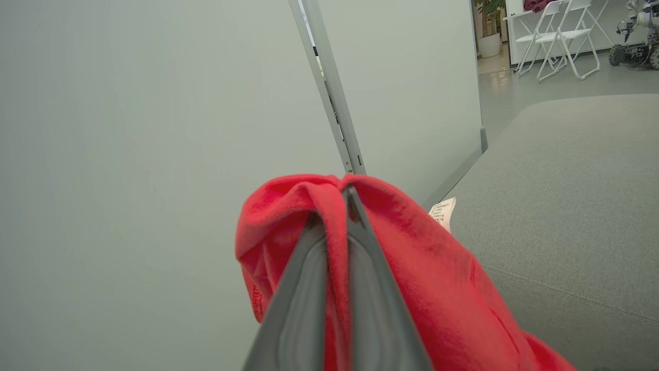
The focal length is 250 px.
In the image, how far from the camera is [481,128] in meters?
1.412

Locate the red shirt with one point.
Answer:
(422, 273)

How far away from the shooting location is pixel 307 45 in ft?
2.139

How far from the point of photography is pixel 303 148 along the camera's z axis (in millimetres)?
675

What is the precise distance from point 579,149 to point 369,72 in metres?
0.641

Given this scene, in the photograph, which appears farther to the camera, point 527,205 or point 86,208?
point 527,205

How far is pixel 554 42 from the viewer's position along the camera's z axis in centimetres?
278.0

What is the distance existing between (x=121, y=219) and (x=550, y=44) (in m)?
4.149

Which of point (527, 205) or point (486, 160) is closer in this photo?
point (527, 205)

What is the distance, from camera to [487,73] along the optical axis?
3.938m

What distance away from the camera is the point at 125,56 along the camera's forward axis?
39.9 cm

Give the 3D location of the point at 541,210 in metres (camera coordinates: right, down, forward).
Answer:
(0.455, 0.072, 0.528)

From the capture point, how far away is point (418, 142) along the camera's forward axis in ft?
3.356

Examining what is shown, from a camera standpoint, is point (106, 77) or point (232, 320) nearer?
point (106, 77)

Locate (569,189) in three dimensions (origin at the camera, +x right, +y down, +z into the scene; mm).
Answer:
(543, 28, 549)

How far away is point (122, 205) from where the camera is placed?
0.428m

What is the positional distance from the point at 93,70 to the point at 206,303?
488mm

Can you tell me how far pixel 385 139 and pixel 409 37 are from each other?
0.391 meters
